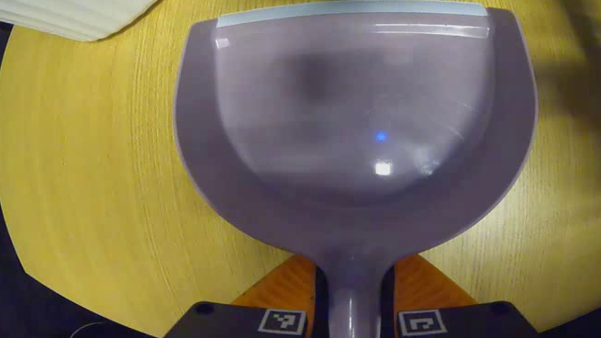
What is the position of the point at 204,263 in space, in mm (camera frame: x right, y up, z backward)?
(-74, -80, -199)

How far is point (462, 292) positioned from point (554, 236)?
5.38 inches

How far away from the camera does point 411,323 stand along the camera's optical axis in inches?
2.75

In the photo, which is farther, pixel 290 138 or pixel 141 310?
pixel 141 310

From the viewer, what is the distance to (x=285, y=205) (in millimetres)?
152

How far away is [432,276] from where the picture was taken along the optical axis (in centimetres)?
9.9

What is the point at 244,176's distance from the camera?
155mm

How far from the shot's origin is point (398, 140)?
0.15 meters

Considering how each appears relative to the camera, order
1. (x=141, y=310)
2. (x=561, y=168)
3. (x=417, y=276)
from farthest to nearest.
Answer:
1. (x=141, y=310)
2. (x=561, y=168)
3. (x=417, y=276)

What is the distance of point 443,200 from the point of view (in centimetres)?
12.7

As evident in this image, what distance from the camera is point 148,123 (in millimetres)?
195

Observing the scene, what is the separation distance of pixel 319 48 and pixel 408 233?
0.384 feet

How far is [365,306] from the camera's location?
0.10 meters

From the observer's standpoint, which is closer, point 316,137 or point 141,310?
point 316,137

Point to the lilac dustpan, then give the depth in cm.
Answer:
[355,118], 15.0 cm

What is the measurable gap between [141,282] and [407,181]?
24.4 cm

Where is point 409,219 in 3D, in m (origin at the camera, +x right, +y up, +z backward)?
(0.051, -0.028, -0.130)

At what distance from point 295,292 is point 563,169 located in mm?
191
